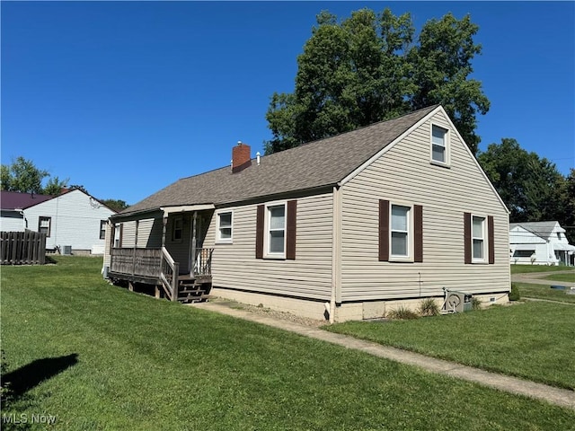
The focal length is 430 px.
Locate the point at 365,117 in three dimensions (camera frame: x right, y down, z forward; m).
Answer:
(5.50, -6.96, 30.28)

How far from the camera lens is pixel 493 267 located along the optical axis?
14.8 metres

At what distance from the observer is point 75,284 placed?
15.9 m

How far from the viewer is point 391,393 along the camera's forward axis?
5039 millimetres

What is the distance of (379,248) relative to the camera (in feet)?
36.2

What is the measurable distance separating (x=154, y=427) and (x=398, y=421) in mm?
2335

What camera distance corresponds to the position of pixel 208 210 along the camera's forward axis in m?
14.9

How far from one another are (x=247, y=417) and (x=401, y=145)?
9540mm

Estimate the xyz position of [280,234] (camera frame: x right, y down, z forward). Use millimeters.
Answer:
(-189, 541, 11984)

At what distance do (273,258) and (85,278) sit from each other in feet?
34.7

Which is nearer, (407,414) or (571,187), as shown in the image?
(407,414)

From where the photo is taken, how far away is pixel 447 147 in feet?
44.7

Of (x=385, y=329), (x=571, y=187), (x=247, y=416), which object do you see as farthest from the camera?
(x=571, y=187)

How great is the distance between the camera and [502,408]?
4691 mm

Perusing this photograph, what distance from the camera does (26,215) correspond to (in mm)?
32625

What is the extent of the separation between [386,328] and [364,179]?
3730mm

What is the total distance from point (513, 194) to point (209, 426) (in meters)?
79.9

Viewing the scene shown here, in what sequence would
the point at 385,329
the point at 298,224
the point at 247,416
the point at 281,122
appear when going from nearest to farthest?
the point at 247,416 < the point at 385,329 < the point at 298,224 < the point at 281,122

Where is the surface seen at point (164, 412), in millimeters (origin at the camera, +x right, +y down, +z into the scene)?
(-1206, 1940, 4211)

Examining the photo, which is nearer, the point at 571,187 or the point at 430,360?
the point at 430,360

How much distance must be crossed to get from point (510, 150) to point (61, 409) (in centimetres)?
7946

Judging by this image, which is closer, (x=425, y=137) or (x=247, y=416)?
(x=247, y=416)

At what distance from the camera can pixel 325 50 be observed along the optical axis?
99.2 feet
